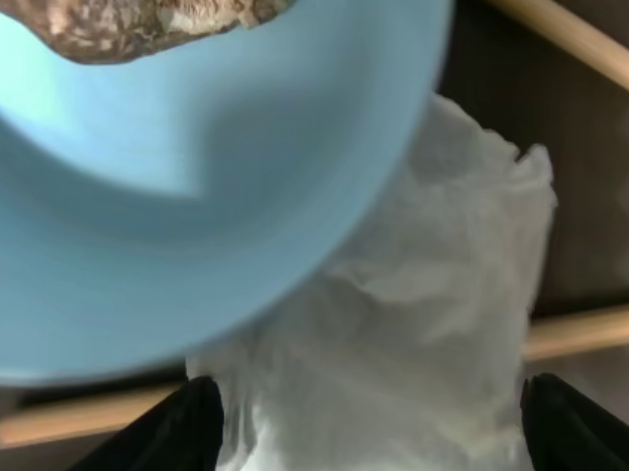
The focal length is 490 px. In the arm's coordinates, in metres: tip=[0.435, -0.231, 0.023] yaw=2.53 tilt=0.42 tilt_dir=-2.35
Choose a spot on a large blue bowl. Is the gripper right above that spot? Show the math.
Large blue bowl: pixel (126, 198)
Going straight down, the gripper lands at: (367, 392)
Offset right in the picture ~ -0.054 m
Offset up in the picture ~ 0.039 m
Picture right, in the arm's axes = (cos(yaw), sin(yaw)) = (cos(2.53), sin(2.53)) = (-0.819, 0.574)
Picture up, in the arm's axes = (-sin(yaw), cos(yaw)) = (-0.574, -0.819)
Move = offset right * picture right + offset up * picture up = -0.054 * (-0.819, 0.574) + 0.039 * (-0.574, -0.819) = (0.022, -0.063) m
Target = tip + move = (0.435, -0.231) + (0.022, -0.063) = (0.457, -0.294) m
Length of the move = sqrt(0.022**2 + (-0.063)**2) = 0.067 m
Lined up (within 0.02 m)? 0.067 >= 0.02, so no
